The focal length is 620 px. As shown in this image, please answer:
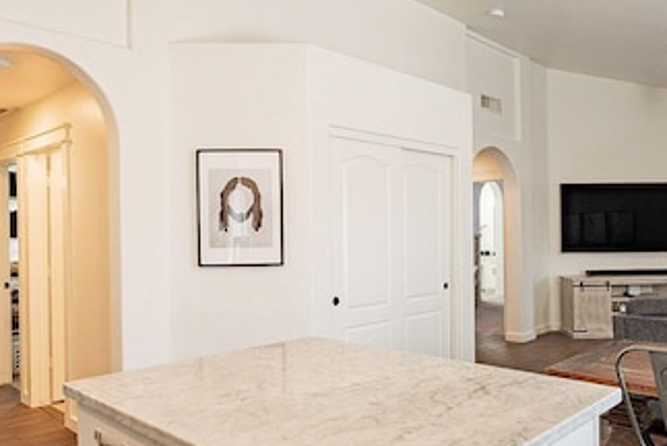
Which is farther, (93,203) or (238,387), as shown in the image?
(93,203)

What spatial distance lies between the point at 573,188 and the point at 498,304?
332cm

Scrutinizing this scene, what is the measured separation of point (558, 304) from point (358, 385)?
6.57 meters

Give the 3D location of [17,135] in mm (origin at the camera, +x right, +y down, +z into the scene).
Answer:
(-2583, -718, 5308)

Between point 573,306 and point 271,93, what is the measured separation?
523cm

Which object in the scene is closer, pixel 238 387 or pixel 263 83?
pixel 238 387

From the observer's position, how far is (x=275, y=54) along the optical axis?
3.68 meters

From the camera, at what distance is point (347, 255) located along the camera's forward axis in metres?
3.99

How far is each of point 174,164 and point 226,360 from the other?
1.88 m

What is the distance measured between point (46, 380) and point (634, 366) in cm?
422

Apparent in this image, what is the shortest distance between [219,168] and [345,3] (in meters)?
1.93

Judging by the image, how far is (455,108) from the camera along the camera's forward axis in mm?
4767

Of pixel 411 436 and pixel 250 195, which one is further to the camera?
pixel 250 195

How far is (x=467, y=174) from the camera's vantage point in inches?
193

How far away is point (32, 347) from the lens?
197 inches

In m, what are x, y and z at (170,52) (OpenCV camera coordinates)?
(-0.95, -1.00, 3.75)

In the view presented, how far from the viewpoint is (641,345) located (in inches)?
87.4

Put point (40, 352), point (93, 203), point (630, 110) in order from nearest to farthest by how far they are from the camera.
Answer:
point (93, 203), point (40, 352), point (630, 110)

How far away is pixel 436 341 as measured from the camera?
15.2ft

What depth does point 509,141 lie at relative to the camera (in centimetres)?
699

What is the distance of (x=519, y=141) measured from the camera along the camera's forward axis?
716 centimetres

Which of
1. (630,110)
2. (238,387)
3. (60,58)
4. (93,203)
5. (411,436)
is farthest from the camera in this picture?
(630,110)

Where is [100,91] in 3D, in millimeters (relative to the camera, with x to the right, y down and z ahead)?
(-1268, -716, 3507)
